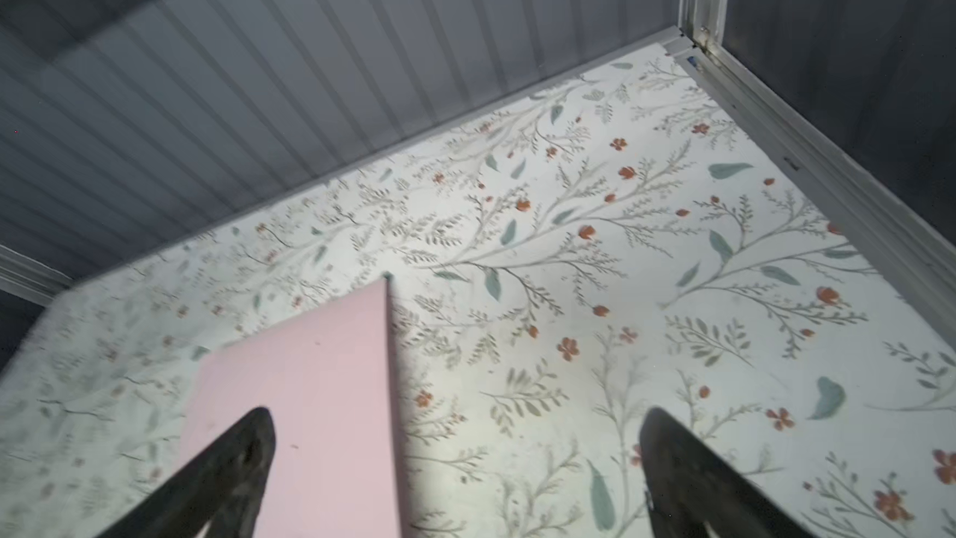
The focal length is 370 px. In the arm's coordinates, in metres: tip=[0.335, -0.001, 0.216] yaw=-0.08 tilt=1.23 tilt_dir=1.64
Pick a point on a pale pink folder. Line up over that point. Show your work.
Pale pink folder: pixel (311, 369)
Where the gripper would land: (573, 514)
Offset right in the image ≈ -0.234 m
Offset up in the image ≈ 0.120 m
Image right, in the arm's axes = (cos(yaw), sin(yaw)) = (cos(-0.08), sin(-0.08)) = (0.997, -0.080)
Image up, in the arm's axes = (-sin(yaw), cos(yaw)) = (0.080, 0.997)
Move = offset right × image right + offset up × image up = -0.234 × (0.997, -0.080) + 0.120 × (0.080, 0.997) = (-0.224, 0.138) m
New position = tip + move = (0.335, -0.001) + (-0.224, 0.138) = (0.111, 0.137) m
Length of the move = √((-0.224)² + 0.138²) = 0.263 m
Lined up to begin with (within 0.02 m)? 0.263 ≥ 0.02, so no
